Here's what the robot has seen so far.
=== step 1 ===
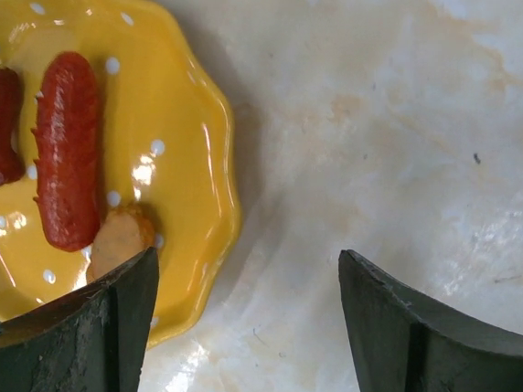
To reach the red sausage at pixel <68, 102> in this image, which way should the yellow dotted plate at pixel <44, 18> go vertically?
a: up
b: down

b: down

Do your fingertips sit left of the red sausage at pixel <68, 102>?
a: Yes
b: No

b: No

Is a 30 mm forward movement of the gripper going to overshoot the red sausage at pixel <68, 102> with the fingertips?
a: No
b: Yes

a: No

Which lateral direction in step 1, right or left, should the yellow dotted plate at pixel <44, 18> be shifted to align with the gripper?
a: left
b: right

b: right

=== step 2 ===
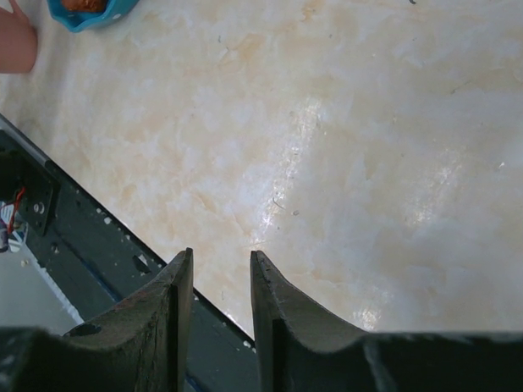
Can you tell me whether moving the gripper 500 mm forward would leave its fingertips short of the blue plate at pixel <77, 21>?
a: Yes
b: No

b: No

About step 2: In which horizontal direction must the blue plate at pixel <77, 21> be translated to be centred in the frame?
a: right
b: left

a: right

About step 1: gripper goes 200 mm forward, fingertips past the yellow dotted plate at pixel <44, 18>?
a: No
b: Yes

b: Yes

